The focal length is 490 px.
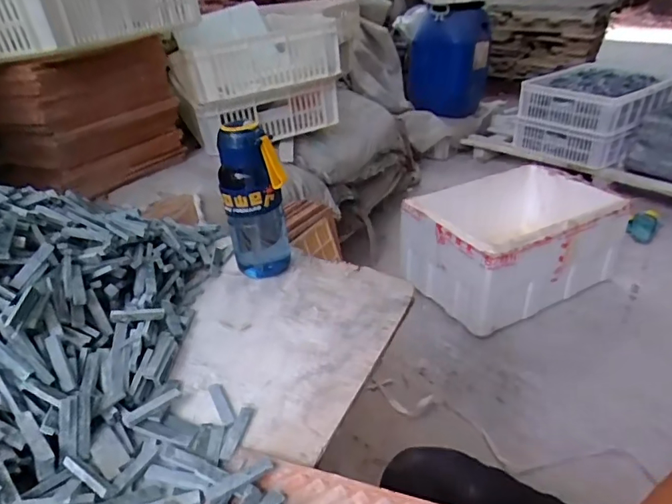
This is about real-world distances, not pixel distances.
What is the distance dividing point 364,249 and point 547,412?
0.781 m

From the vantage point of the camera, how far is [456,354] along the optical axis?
1.219m

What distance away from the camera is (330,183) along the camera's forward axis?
1.513 meters

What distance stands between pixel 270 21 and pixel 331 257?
0.824 metres

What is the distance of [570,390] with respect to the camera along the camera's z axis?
1116 mm

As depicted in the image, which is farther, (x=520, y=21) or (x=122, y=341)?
(x=520, y=21)

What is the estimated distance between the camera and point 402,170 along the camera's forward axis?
197.0 centimetres

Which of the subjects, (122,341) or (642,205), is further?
(642,205)

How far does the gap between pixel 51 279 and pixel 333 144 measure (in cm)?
110.3

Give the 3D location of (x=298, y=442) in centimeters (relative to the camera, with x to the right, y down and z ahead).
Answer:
(-3.8, 19.0, 48.8)

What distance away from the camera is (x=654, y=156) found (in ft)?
5.643

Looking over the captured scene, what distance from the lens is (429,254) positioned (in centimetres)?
137.4

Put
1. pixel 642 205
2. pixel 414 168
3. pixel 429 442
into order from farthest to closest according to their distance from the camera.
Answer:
pixel 414 168 → pixel 642 205 → pixel 429 442

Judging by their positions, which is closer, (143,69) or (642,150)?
(143,69)

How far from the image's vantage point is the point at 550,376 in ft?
3.789

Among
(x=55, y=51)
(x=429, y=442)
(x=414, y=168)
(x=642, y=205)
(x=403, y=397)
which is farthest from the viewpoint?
(x=414, y=168)

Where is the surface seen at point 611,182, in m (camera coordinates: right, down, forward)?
(1.034, -0.262, 1.839)

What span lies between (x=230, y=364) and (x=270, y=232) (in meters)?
0.199

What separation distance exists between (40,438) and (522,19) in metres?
2.550

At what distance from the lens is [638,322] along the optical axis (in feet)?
4.320

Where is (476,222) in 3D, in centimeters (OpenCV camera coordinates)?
(41.4, -8.7, 144.2)

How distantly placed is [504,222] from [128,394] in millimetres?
1221

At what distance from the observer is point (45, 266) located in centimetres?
56.0
